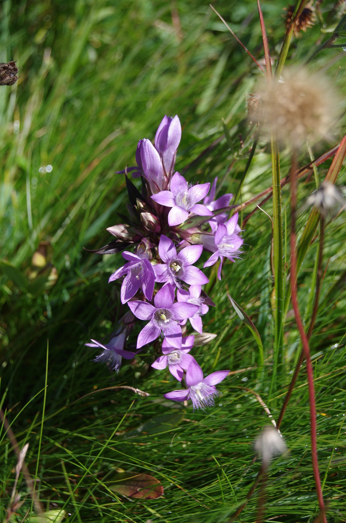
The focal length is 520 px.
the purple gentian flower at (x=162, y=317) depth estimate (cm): 18
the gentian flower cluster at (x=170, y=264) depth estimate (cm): 18
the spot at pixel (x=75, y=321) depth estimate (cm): 26
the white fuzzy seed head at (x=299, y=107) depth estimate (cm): 13
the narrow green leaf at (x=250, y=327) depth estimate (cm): 20
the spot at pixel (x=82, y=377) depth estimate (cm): 23
